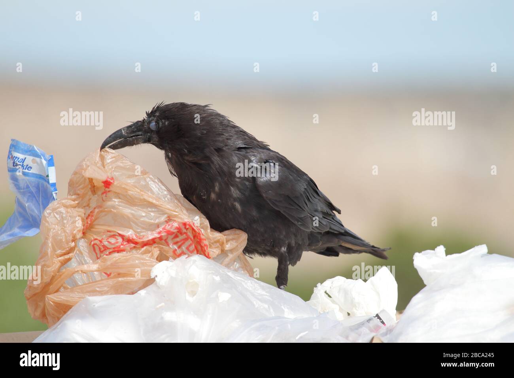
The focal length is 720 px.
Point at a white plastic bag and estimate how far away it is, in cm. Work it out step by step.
Position in the image: (205, 311)
Opposite edges: (38, 337), (382, 324)
Apparent span = sqrt((382 - 38)^2 + (337 - 324)^2) = 344 px
Actual span: about 43.5 cm
Depth = focal length * actual span / apparent span = 720 * 43.5 / 344 = 91.0 cm
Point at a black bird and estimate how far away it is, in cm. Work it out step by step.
Position in the image: (243, 186)
Opposite edges: (144, 119), (385, 256)
Apparent span = sqrt((385 - 144)^2 + (256 - 119)^2) = 277 px
Actual span: about 45.2 cm
Depth = focal length * actual span / apparent span = 720 * 45.2 / 277 = 117.5 cm
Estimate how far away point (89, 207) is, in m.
1.059
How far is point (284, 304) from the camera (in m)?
0.962
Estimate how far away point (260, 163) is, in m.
1.175
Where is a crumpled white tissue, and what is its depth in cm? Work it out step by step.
Position in the image: (357, 296)
Opposite edges: (307, 302), (397, 292)
Apparent span = sqrt((397 - 307)^2 + (302 - 292)^2) = 91 px
Actual span: about 13.7 cm
Depth = focal length * actual span / apparent span = 720 * 13.7 / 91 = 108.4 cm
